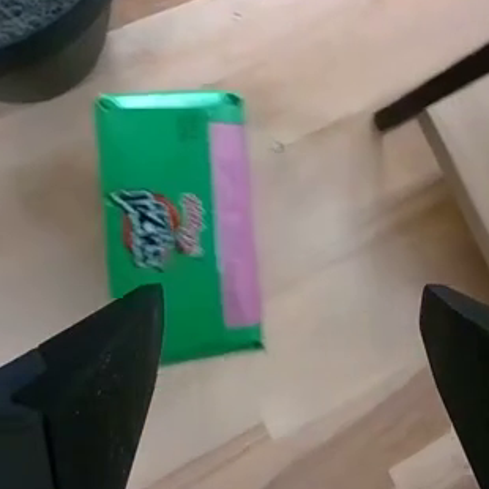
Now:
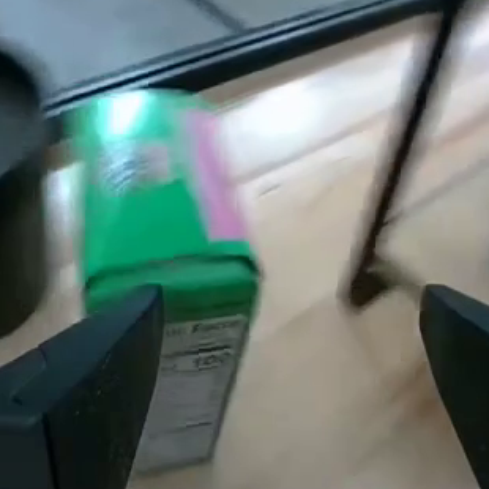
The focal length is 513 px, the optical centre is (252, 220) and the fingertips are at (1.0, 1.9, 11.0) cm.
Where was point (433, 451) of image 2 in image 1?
[398, 258]
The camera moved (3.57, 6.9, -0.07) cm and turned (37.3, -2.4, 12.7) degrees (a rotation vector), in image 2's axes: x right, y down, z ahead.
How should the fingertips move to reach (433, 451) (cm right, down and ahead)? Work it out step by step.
Match in image 1: (398, 258)
Lens distortion: small
Without the rotation = (398, 258) rotated by (-37.3, 2.4, -12.7) degrees = (522, 620)
Shift in y = 620 - 451 = 169 px
Pixels from centre = 620 - 220 = 400 px
Depth = (focal length * move down - pixels from centre * move ahead) / shift = (513 * 6.9 - 400 * (-0.07)) / 169 = (3539.7 - (-28)) / 169 = 3567.7 / 169 = 21.1 cm
Right of the camera = (x - centre x) * depth / focal length = (433 - 252) * 21.1 / 513 = 7.4 cm
Down from the camera = (y - centre y) * depth / focal length = (451 - 220) * 21.1 / 513 = 9.5 cm
From the fingertips = (right, down, depth) - fingertips = (7.4, 9.5, 21.1) - (1.0, 1.9, 11.0) = (6.4, 7.6, 10.1) cm
Would closing now pinch that exact spot? no
